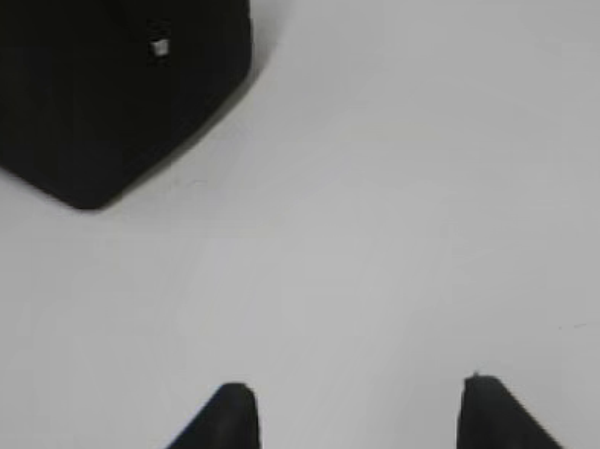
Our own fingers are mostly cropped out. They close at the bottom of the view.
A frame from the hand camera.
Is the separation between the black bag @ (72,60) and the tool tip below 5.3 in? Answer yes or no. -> no
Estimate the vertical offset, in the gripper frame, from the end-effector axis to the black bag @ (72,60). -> up: 1.0 in
